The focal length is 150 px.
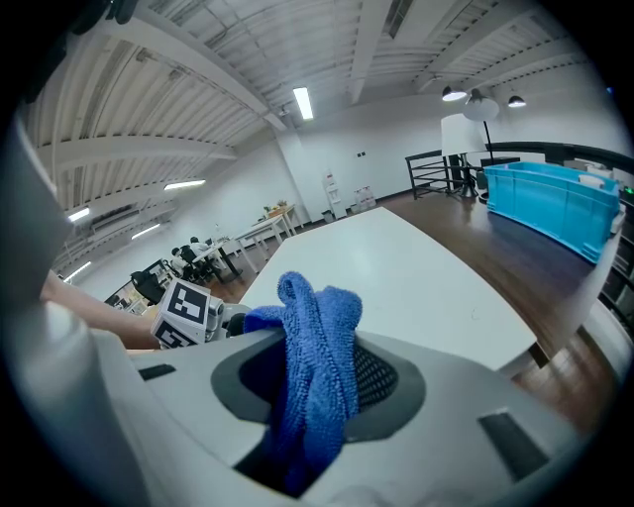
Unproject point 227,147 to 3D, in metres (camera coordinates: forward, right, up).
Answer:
(3.327, -2.565, 2.928)

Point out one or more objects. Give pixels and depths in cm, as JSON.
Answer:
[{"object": "cloth", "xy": [317, 367], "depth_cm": 5.9}]

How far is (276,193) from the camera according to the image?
412.4 centimetres

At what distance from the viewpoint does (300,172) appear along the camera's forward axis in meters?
3.739

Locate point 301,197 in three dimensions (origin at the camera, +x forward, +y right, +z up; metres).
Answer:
(4.010, -0.461, 1.479)

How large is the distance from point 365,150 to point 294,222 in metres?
2.840

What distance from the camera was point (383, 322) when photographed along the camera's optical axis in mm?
215

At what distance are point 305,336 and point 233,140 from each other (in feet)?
16.181

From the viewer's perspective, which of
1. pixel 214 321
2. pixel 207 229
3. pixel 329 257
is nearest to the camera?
pixel 214 321

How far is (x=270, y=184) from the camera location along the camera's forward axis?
4.038m

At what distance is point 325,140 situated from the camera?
341.0 centimetres

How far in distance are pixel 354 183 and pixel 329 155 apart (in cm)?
99.9

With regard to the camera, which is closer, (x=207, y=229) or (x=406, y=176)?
(x=406, y=176)

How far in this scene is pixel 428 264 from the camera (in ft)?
0.921

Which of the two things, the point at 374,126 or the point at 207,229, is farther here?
the point at 207,229

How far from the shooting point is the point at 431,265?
10.79 inches

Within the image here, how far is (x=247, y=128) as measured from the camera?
116.44 inches

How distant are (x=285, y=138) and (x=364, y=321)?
4.521 meters
